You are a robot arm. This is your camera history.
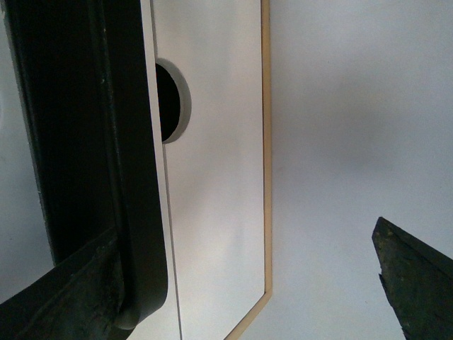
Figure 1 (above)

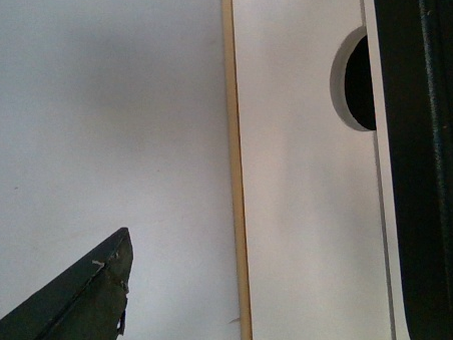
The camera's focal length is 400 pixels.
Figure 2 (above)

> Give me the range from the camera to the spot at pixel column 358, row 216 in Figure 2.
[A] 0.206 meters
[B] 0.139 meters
B
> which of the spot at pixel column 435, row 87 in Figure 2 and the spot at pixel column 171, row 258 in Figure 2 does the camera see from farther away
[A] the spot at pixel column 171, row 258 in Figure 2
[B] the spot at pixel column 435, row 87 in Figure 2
A
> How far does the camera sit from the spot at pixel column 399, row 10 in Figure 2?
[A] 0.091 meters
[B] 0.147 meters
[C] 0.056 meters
A
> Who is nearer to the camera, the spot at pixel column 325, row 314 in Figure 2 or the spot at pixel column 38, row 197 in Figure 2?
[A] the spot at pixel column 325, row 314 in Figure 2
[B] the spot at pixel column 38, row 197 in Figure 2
A
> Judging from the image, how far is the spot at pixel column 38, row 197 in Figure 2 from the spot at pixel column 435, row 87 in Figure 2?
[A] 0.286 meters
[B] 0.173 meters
B
